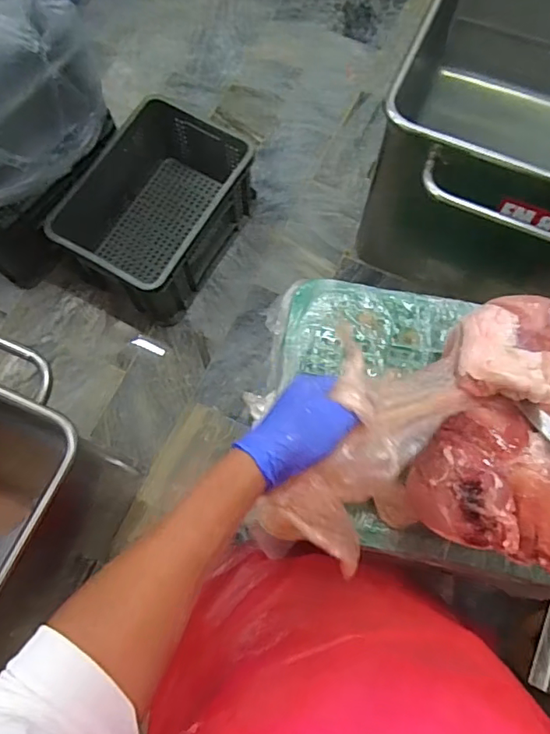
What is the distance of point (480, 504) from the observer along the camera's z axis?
21.28 inches

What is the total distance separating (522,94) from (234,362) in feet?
3.431

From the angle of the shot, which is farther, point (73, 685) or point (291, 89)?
point (291, 89)

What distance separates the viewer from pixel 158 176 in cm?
161.1

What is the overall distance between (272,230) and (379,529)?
1131mm

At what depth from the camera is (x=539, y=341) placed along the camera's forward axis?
1.932 feet

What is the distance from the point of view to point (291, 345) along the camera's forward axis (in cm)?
75.6

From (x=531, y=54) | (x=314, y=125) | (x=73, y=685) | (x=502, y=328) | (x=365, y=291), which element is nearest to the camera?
(x=73, y=685)

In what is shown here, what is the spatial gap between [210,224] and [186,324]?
288mm

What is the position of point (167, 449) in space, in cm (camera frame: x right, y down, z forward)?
(-29.9, 22.7, 147.8)

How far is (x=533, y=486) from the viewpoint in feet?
1.738

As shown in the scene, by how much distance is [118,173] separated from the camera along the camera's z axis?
4.941 ft

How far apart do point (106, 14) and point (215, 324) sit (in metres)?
1.102

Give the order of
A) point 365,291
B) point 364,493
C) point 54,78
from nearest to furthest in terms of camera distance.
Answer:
point 364,493
point 365,291
point 54,78

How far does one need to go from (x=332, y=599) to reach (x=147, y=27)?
73.50 inches

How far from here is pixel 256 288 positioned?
1.578 meters

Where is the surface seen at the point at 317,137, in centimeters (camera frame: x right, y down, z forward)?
(13.4, -72.5, 168.8)

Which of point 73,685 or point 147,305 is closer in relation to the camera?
point 73,685

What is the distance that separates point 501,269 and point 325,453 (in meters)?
0.937

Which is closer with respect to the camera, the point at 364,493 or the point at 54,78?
the point at 364,493

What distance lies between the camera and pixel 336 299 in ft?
2.508

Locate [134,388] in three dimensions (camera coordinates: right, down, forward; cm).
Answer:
(-39.0, 5.9, 148.3)

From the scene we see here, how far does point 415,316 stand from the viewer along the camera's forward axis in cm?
76.2
